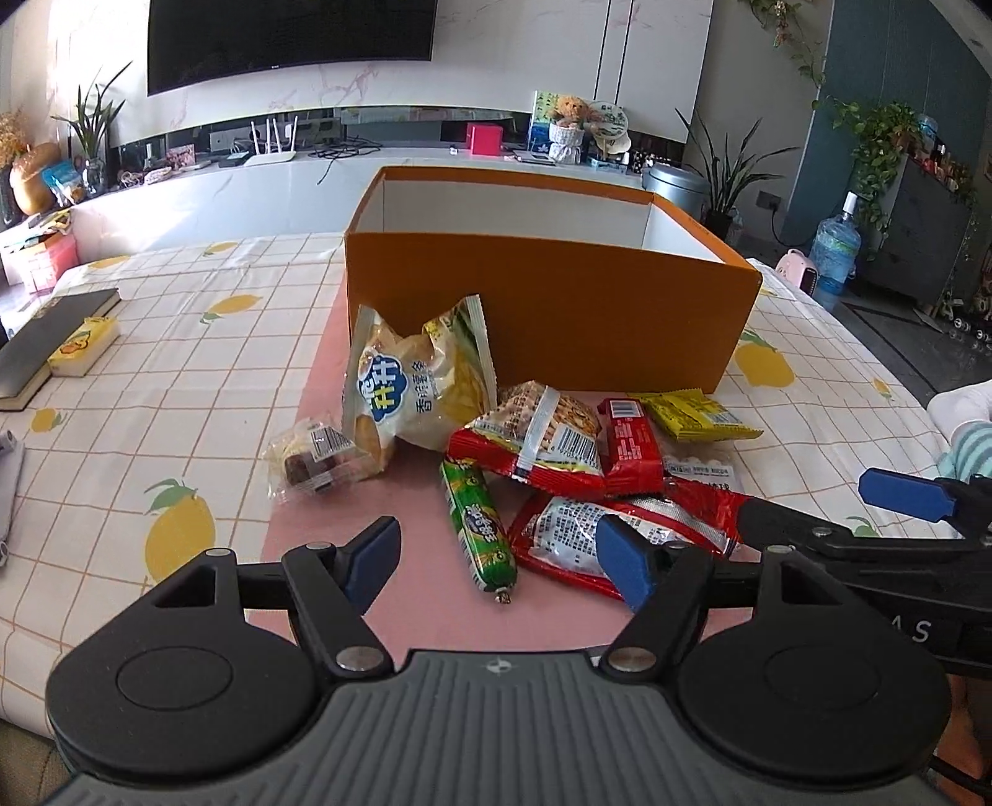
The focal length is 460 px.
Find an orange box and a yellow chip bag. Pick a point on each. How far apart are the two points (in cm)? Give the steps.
Orange box: pixel (604, 289), depth: about 28.9 cm
Yellow chip bag: pixel (418, 387), depth: about 24.7 cm
Difference in the image plane: about 13.0 cm
Depth difference = 28.9 - 24.7 = 4.2 cm
Straight-line distance = sqrt(difference in the image plane^2 + depth difference^2) = sqrt(13.0^2 + 4.2^2) = 13.7 cm
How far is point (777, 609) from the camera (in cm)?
6.4
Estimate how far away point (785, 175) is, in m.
1.899
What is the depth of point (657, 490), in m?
0.222
